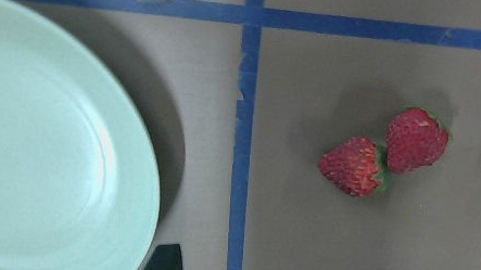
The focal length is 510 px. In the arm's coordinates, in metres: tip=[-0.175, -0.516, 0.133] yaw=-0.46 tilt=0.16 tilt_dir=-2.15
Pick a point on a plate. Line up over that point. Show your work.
Plate: pixel (51, 174)
Where the gripper would land: (327, 120)
Gap right in the picture ≈ -0.157 m
Gap up in the picture ≈ -0.028 m
Picture right, in the arm's axes = (cos(yaw), sin(yaw)) = (cos(-0.46), sin(-0.46)) = (0.896, -0.444)
Picture up, in the arm's axes = (-sin(yaw), cos(yaw)) = (0.444, 0.896)
Move = gap right · picture right + gap up · picture up = -0.157 · (0.896, -0.444) + (-0.028) · (0.444, 0.896) = (-0.153, 0.045) m
Target = tip + move = (-0.175, -0.516) + (-0.153, 0.045) = (-0.328, -0.471) m
Distance to move = √((-0.153)² + 0.045²) = 0.159 m
Lined up already (within 0.02 m)? 0.159 ≥ 0.02, so no
